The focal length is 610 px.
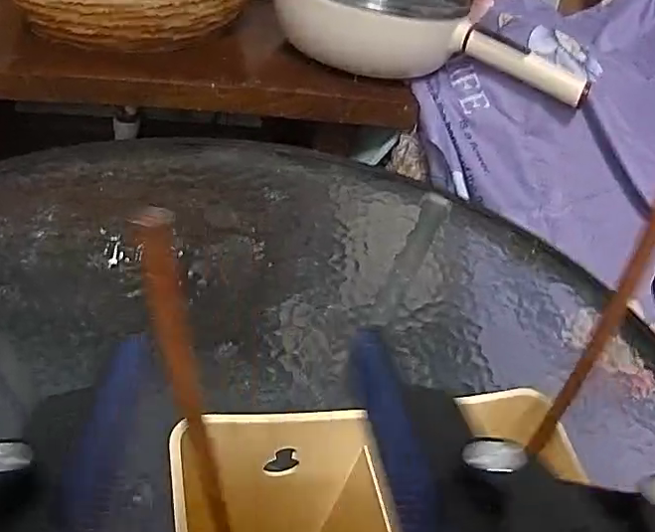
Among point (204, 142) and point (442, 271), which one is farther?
point (204, 142)

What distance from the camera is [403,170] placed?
2.736 ft

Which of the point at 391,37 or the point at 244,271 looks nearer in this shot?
the point at 244,271

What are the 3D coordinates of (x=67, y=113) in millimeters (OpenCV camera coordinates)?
(-468, -268, 1002)

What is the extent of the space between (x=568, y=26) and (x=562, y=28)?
0.06 metres

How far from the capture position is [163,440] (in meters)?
0.35

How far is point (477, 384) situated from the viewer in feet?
1.45

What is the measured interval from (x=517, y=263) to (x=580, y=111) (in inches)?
12.73

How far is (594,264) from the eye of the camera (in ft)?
2.45

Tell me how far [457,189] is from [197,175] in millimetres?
378

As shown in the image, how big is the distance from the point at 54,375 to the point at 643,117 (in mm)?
831

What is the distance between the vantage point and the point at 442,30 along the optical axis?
0.73 meters

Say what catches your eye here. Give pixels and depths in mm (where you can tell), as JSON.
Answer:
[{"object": "lidded cream pan", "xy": [372, 12], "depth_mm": 697}, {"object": "brown chopstick", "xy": [183, 381]}]

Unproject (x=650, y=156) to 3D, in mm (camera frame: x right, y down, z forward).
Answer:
(458, -137, 762)

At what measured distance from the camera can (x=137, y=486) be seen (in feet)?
1.07

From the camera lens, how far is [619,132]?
0.75 metres

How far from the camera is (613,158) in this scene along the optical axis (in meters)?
0.75

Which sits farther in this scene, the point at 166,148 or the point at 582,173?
the point at 582,173
